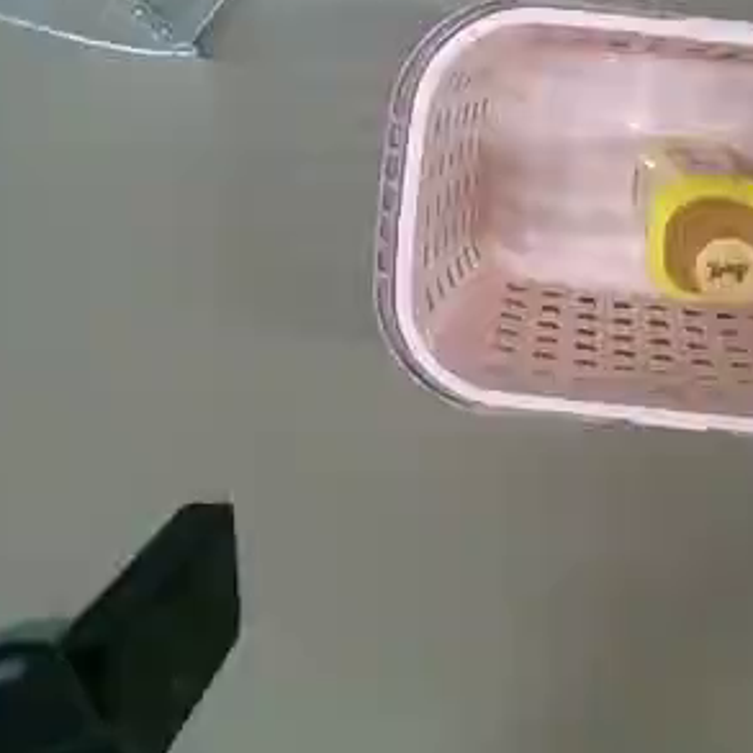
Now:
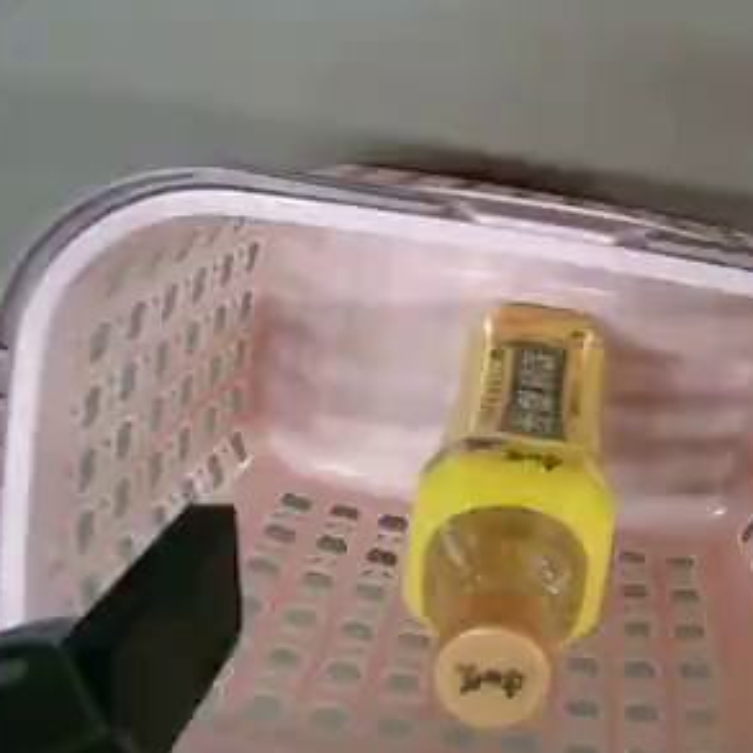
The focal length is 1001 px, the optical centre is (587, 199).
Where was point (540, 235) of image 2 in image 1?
[726, 28]
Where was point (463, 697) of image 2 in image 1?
[712, 283]
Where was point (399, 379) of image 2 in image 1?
[584, 200]
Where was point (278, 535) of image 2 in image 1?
[514, 303]
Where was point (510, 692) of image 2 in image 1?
[740, 278]
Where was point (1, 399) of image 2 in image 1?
[397, 147]
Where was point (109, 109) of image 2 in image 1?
[372, 13]
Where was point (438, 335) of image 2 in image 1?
[609, 168]
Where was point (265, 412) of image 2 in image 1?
[490, 230]
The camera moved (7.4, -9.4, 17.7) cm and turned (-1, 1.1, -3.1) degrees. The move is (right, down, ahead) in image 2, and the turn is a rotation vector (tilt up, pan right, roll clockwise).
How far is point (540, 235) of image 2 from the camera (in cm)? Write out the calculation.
Match in image 1: (726, 28)
Lens distortion: small
With the camera's turn undone = (726, 28) rotated by (1, -1.1, 3.1) degrees = (716, 18)
Disparity in y = 18 - 235 = -217 px
Pixels from centre = 18 - 199 = -181 px
Depth = (focal length * move down - pixels from centre * move ahead) / disparity = (1001 * (-9.4) - (-181) * 17.7) / (-217) = (-9409.4 - (-3203.7)) / (-217) = -6205.7 / (-217) = 28.6 cm
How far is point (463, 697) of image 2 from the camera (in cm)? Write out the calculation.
Match in image 1: (712, 283)
Lens distortion: small
With the camera's turn undone = (712, 283) rotated by (1, -1.1, 3.1) degrees = (688, 271)
Disparity in y = 271 - 697 = -426 px
Pixels from centre = 271 - 199 = 72 px
Depth = (focal length * move down - pixels from centre * move ahead) / disparity = (1001 * (-9.4) - 72 * 17.7) / (-426) = (-9409.4 - 1274.4) / (-426) = -10683.8 / (-426) = 25.1 cm
